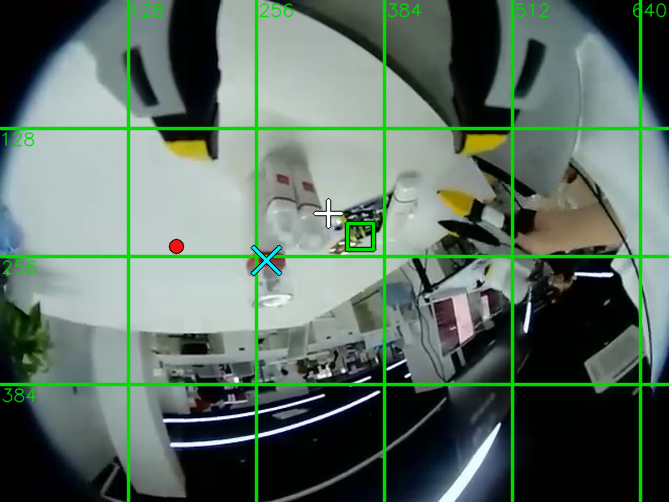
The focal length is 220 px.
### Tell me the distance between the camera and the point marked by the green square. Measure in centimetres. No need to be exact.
That's 49 cm.

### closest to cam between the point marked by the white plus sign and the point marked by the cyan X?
Closer: the point marked by the cyan X

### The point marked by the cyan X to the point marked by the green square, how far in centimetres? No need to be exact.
That's roughly 30 cm.

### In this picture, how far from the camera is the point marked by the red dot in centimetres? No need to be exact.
Roughly 32 cm from the viewpoint.

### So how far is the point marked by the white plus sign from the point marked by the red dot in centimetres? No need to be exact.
Best guess: 29 cm.

